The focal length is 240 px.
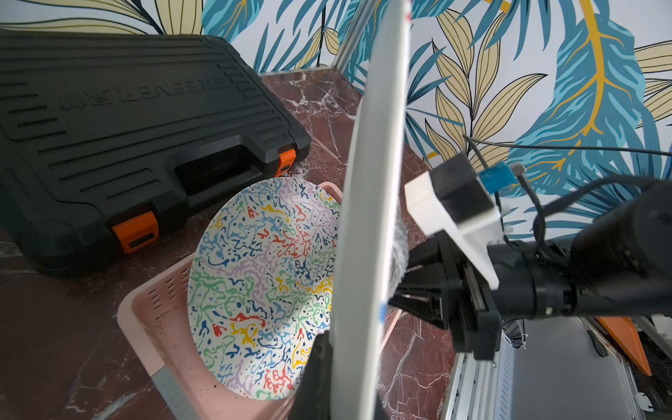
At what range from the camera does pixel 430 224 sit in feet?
0.517

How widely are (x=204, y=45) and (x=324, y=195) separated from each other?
1.098 ft

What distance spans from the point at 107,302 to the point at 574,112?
93.0cm

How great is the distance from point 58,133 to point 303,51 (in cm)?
60.9

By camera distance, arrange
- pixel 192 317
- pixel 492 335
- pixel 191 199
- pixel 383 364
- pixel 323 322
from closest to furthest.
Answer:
1. pixel 492 335
2. pixel 192 317
3. pixel 191 199
4. pixel 323 322
5. pixel 383 364

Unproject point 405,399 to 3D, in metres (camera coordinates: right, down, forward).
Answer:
(0.107, 0.272, 0.359)

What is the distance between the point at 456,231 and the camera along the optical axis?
0.156 m

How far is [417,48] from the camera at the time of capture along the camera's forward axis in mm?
699

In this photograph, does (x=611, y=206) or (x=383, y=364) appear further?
(x=611, y=206)

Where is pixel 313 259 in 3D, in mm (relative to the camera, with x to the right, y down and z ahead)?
(-32, 68, 342)

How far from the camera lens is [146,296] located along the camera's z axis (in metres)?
0.218

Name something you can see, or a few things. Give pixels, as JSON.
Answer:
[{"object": "plate", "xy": [371, 218]}]

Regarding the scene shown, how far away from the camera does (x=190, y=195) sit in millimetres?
304

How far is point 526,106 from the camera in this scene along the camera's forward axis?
0.610 metres

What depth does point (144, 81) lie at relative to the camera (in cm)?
32.2

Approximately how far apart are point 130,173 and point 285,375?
27.8cm

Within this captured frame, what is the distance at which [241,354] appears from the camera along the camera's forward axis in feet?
0.842
